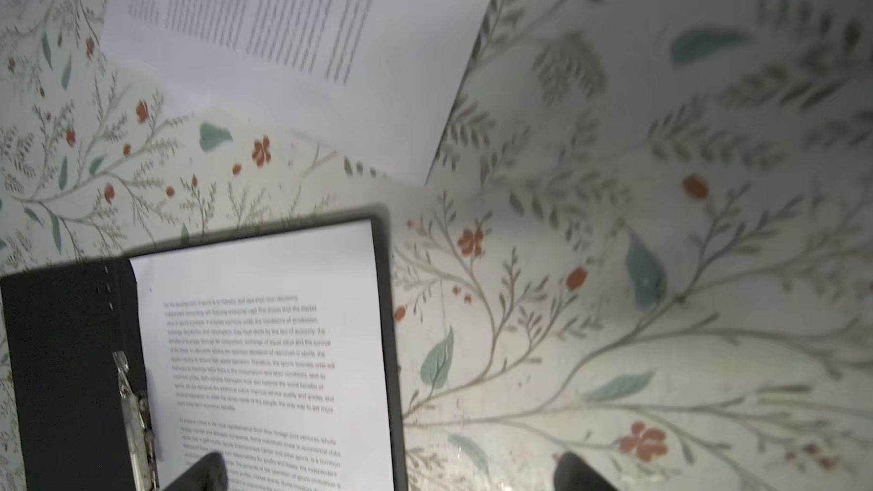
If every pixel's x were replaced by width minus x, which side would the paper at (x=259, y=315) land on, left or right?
right
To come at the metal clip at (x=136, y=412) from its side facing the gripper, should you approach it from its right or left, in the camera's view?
right
